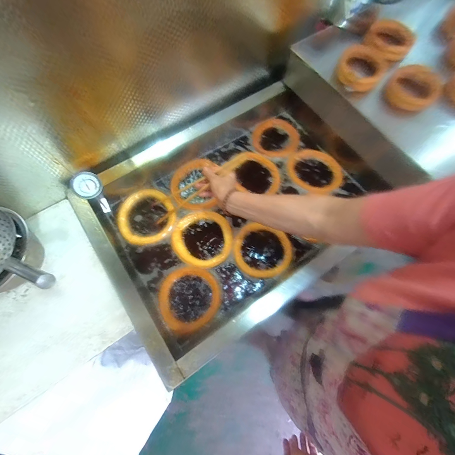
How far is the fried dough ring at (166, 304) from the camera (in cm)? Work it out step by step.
Edge pixels: (188, 265), (188, 334)
Actual size ~ 18.6 cm
Size in pixels = 334 - 265 = 69 px
Focal length ~ 220 px
Distance = focal length * actual size / size in pixels = 220 * 18.6 / 69 = 59.3 cm
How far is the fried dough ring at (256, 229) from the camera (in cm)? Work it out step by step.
Edge pixels: (232, 250), (293, 250)
Actual size ~ 17.9 cm
Size in pixels = 293 - 232 = 61 px
Distance = focal length * actual size / size in pixels = 220 * 17.9 / 61 = 64.6 cm
